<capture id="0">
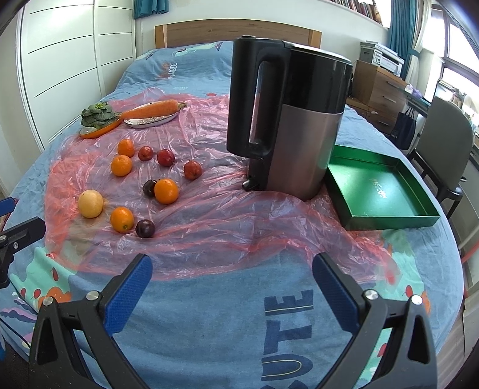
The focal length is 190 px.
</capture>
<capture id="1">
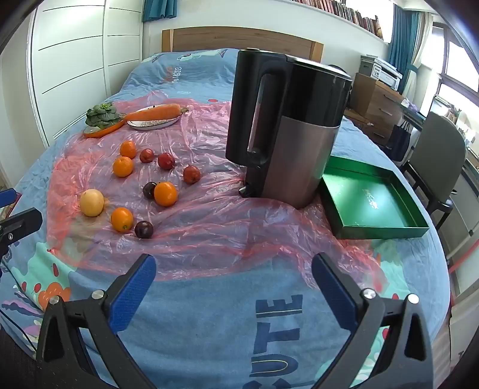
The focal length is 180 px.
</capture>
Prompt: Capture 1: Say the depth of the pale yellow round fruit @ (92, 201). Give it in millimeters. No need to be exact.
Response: roughly 250 mm

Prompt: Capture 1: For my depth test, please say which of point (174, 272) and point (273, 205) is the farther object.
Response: point (273, 205)

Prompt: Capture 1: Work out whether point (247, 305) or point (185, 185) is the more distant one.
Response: point (185, 185)

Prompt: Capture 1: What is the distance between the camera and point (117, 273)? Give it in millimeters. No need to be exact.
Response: roughly 193 mm

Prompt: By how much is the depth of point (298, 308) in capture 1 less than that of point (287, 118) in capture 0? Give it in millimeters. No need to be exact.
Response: 31 mm

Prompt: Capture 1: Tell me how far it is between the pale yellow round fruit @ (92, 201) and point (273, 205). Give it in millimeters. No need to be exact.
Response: roughly 307 mm

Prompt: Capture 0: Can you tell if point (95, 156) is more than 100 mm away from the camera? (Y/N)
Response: Y

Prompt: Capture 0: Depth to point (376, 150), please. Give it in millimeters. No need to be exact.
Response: roughly 455 mm

